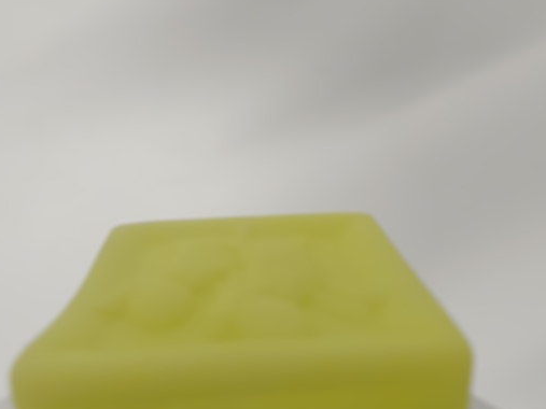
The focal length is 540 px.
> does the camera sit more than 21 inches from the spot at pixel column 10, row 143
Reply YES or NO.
NO
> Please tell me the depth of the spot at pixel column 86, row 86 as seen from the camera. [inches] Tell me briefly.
Estimated at 12 inches.
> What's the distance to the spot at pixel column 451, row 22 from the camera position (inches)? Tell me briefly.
Approximately 12 inches.
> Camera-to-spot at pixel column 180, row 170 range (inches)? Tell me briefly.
13 inches, roughly.
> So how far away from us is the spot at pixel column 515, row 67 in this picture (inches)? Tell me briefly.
Depth: 12 inches.
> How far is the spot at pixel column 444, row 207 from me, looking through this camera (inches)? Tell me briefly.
13 inches from the camera.
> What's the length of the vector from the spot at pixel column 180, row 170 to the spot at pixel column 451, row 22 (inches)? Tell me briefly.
Somewhere around 7 inches.
